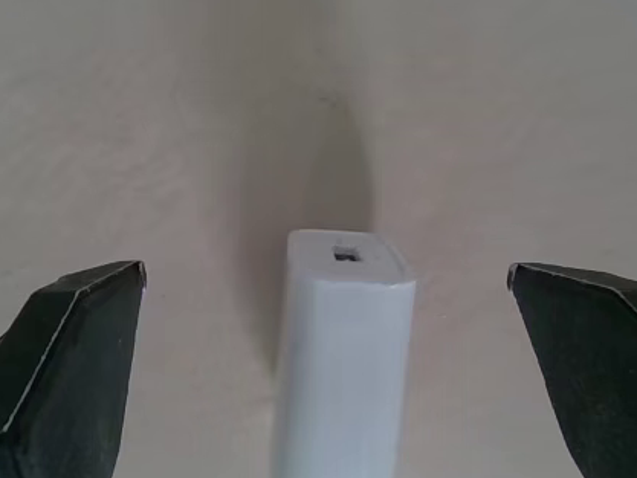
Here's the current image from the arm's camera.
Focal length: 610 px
1. Depth check: is point (x=590, y=446) in front of the charger at pixel (x=339, y=373) from the camera's point of view?
[1] Yes [2] No
[1] Yes
2. From the camera's viewpoint, is point (x=486, y=26) closer in than point (x=110, y=329)?
[1] No [2] Yes
[1] No
3. I want to know how far point (x=430, y=77) is from the camera.
[1] 14 cm [2] 31 cm
[1] 14 cm
